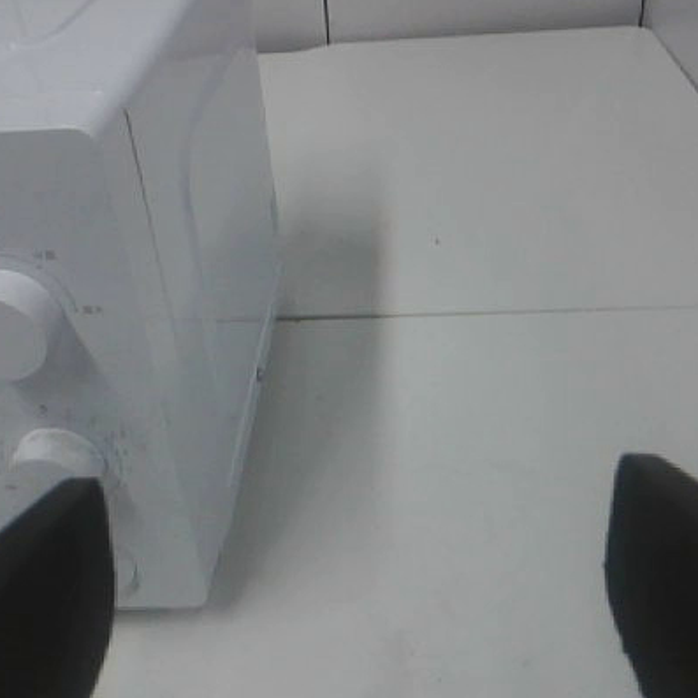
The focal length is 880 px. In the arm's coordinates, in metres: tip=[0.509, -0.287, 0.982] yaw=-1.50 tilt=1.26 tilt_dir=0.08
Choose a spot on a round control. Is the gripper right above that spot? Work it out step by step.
Round control: pixel (0, 324)
Where the gripper would land: below the picture
Offset right in the picture ≈ -0.113 m
Offset up in the picture ≈ 0.154 m
Picture right, in the arm's axes = (cos(yaw), sin(yaw)) = (cos(-1.50), sin(-1.50)) = (0.071, -0.997)
Picture up, in the arm's axes = (-sin(yaw), cos(yaw)) = (0.997, 0.071)
Move = offset right × picture right + offset up × picture up = -0.113 × (0.071, -0.997) + 0.154 × (0.997, 0.071) = (0.146, 0.124) m
Target = tip + move = (0.509, -0.287) + (0.146, 0.124) = (0.655, -0.163) m
Distance to move = √(0.146² + 0.124²) = 0.192 m
Lined up (within 0.02 m)? 0.192 ≥ 0.02, so no
